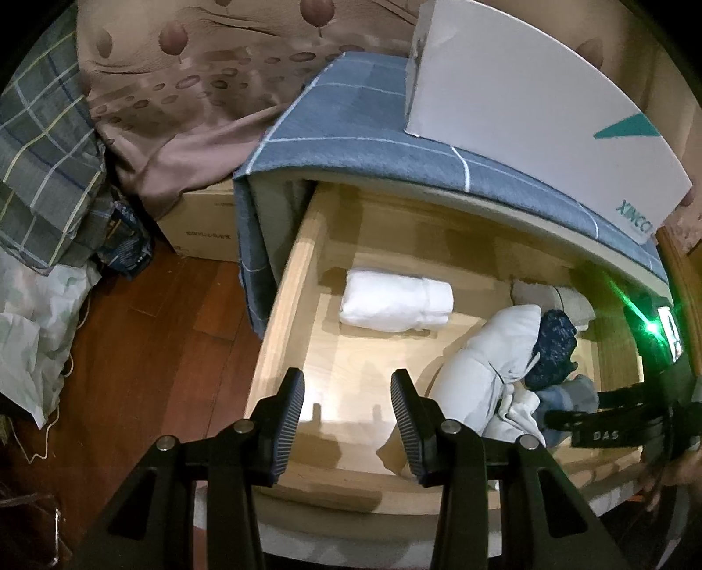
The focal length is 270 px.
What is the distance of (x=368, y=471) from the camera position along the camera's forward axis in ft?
0.629

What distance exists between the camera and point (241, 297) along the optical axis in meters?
0.589

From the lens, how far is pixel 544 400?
0.598 feet

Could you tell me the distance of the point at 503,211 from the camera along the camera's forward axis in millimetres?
138

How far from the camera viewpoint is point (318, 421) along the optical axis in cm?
20.8

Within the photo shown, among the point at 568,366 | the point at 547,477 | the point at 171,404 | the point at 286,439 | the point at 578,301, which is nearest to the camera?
the point at 547,477

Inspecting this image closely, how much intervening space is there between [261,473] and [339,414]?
0.519 ft

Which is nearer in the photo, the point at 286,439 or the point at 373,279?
the point at 286,439

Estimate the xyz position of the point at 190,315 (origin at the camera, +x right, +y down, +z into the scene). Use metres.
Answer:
(-0.370, 0.030, 0.558)

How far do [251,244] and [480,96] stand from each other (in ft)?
0.667

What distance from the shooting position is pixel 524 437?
6.4 cm

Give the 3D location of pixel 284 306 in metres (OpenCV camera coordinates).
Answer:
(-0.040, 0.003, 0.170)

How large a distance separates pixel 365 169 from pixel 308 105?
106 mm

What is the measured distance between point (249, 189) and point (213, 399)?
1.559 feet

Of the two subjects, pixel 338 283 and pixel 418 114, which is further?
pixel 338 283

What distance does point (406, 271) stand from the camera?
0.277 meters

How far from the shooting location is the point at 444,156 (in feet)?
0.463

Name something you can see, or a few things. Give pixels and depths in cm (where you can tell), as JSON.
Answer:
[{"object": "wood floor", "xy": [154, 351], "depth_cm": 50.9}, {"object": "rolled white garment", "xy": [395, 301], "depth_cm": 20.7}, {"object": "plastic bag", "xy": [35, 329]}, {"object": "blue checked cloth", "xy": [351, 132], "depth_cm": 15.2}, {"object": "white box", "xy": [527, 97]}, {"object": "wooden drawer", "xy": [303, 246], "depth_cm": 19.2}]
